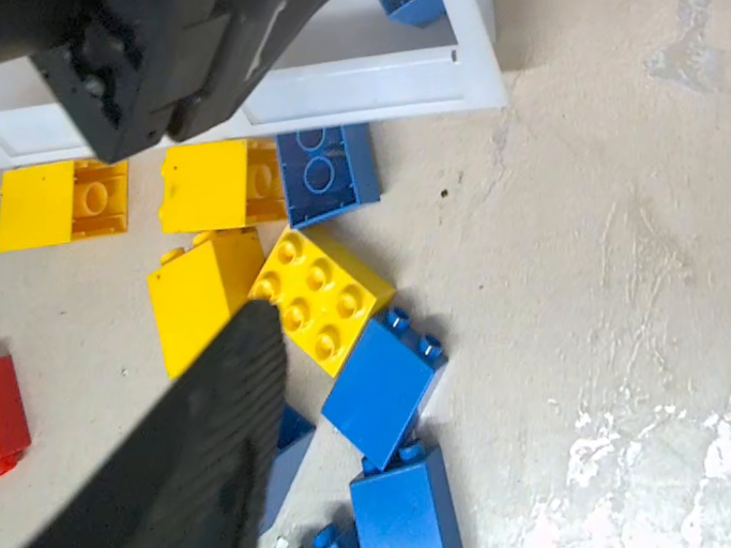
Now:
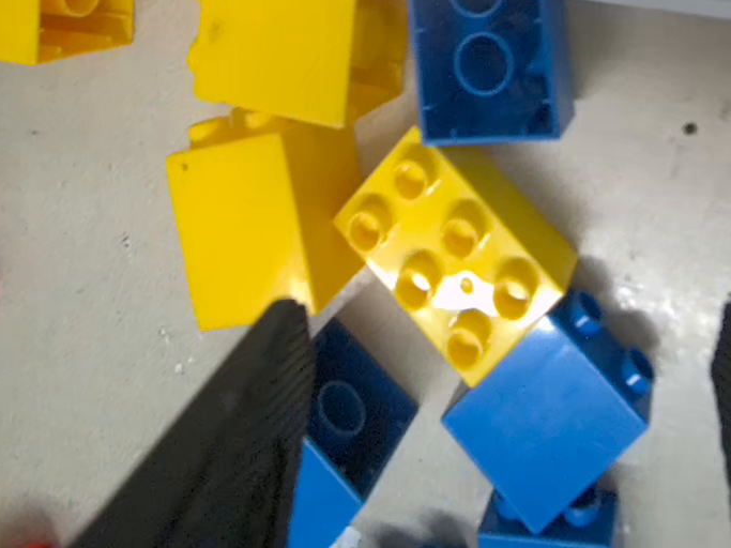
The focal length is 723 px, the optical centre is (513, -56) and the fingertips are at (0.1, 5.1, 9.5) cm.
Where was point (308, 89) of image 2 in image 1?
[224, 209]
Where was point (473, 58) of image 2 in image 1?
[313, 173]
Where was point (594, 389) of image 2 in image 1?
[406, 361]
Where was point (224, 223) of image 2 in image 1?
[183, 310]
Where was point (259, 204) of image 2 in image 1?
[204, 293]
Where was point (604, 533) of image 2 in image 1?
[424, 461]
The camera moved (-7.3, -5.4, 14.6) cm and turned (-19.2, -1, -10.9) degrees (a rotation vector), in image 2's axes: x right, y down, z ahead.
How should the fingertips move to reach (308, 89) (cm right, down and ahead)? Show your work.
Same point in image 1: (224, 209)
Lens distortion: small, but non-square pixels can throw off triangulation
Estimated depth ≈ 16.1 cm
Right of the camera ≈ -4.6 cm
Down from the camera ≈ 3.0 cm
From the fingertips = (right, down, depth) − fingertips = (-4.6, 3.0, 16.1) − (0.1, 5.1, 9.5) = (-4.7, -2.1, 6.6) cm
Is that point where the fingertips would close? no
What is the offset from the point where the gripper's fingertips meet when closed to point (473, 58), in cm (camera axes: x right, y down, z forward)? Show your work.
Same point in image 1: (313, 173)
Lens distortion: small, but non-square pixels can throw off triangulation
Estimated depth ≈ 16.4 cm
Right of the camera ≈ -0.9 cm
Down from the camera ≈ 2.4 cm
From the fingertips = (right, down, depth) − fingertips = (-0.9, 2.4, 16.4) − (0.1, 5.1, 9.5) = (-1.0, -2.7, 6.9) cm
Is that point where the fingertips would close? no
